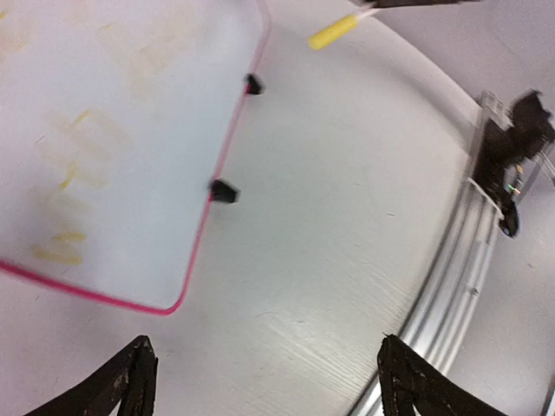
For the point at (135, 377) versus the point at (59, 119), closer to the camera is the point at (135, 377).
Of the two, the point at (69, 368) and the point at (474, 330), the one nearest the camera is the point at (69, 368).
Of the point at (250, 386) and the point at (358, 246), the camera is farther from the point at (358, 246).
